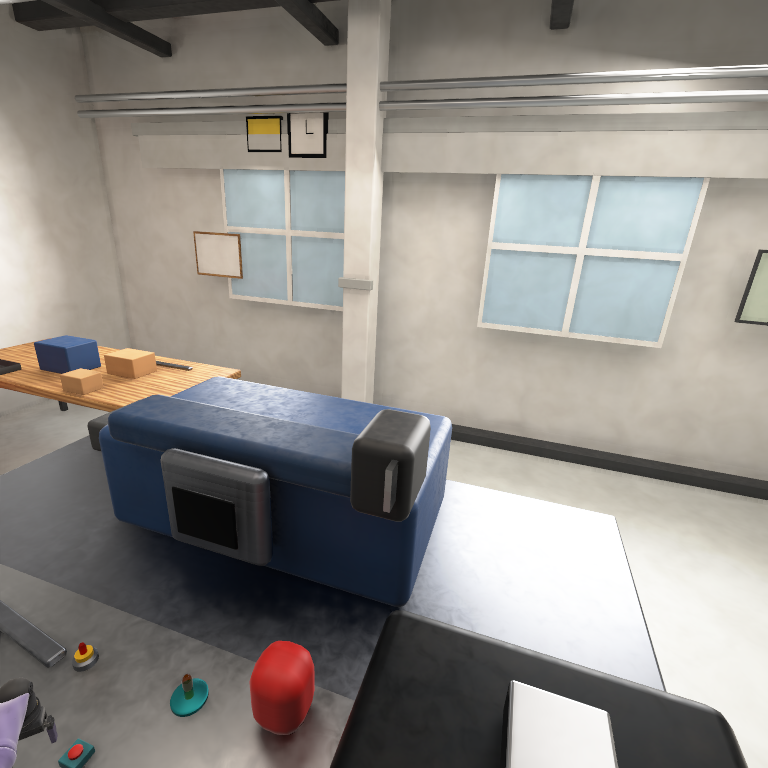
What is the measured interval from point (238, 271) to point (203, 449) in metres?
3.958

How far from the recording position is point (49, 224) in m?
4.951

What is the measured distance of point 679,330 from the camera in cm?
402.0

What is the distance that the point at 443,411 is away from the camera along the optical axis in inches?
198.42

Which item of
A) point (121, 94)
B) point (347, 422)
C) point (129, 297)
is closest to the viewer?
point (347, 422)

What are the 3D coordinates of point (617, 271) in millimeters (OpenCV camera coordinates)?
(2106, -1015, 3834)

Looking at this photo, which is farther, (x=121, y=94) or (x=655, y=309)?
(x=121, y=94)

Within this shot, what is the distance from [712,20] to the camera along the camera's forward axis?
3.292m

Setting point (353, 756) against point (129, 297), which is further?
point (129, 297)

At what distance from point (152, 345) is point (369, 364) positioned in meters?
3.483

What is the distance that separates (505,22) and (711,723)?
15.681ft

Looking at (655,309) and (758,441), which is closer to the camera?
(655,309)

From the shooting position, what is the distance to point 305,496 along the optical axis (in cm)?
156.7

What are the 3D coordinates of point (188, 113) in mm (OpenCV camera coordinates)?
(-2052, -2839, 4460)

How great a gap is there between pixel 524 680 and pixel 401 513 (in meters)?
0.509

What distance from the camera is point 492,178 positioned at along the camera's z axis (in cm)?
410.5

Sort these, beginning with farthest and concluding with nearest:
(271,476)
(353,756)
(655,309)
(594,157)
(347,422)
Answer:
(655,309) > (594,157) > (347,422) > (271,476) > (353,756)

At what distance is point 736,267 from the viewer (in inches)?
146.96

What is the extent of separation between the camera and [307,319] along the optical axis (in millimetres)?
5217

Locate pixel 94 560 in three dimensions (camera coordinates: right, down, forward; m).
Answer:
(-1.213, 0.740, 1.781)

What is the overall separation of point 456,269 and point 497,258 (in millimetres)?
495

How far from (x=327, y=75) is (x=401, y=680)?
5050 millimetres

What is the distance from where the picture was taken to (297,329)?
5.305 meters
